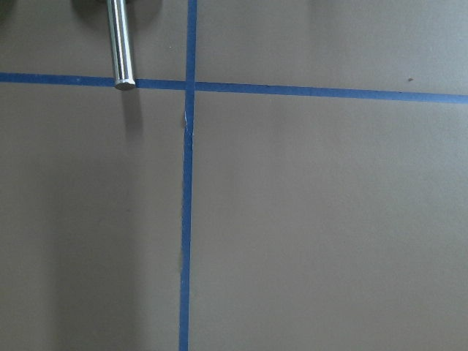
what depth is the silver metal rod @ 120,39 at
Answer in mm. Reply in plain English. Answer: Its depth is about 309 mm.
